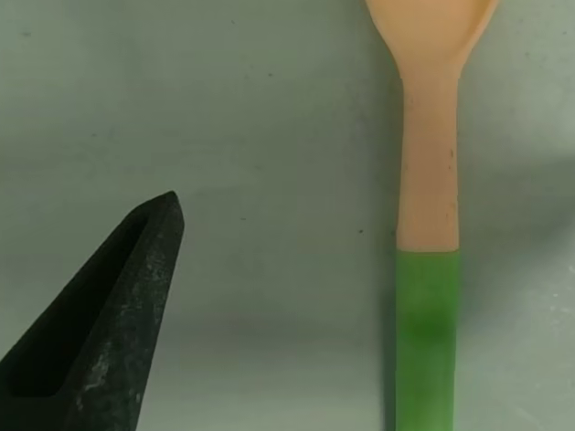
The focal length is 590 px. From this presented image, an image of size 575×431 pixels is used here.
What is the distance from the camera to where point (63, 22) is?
147mm

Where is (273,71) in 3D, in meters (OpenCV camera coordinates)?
(-0.003, -0.034, 0.142)

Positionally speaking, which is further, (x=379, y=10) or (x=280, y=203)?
(x=280, y=203)

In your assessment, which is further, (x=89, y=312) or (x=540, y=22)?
(x=540, y=22)

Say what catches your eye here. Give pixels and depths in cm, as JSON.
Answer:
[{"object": "spoon", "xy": [427, 268], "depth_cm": 13.4}]

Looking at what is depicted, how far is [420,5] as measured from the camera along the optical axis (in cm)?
12.4

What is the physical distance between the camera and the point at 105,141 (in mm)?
151

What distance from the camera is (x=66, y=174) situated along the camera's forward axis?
0.155 meters

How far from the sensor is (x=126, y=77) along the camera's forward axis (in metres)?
0.147

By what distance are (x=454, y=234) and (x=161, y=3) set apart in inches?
3.42

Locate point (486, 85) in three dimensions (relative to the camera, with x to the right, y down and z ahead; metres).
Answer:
(0.047, -0.031, 0.135)

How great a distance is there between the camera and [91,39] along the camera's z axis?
0.147 meters

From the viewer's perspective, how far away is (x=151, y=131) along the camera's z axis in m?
0.149

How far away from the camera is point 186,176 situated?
0.150m

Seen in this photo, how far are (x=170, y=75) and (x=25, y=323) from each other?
0.079 meters

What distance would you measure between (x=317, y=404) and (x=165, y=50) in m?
0.099

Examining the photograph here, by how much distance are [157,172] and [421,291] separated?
0.071m

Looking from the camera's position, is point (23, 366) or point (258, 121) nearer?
point (23, 366)
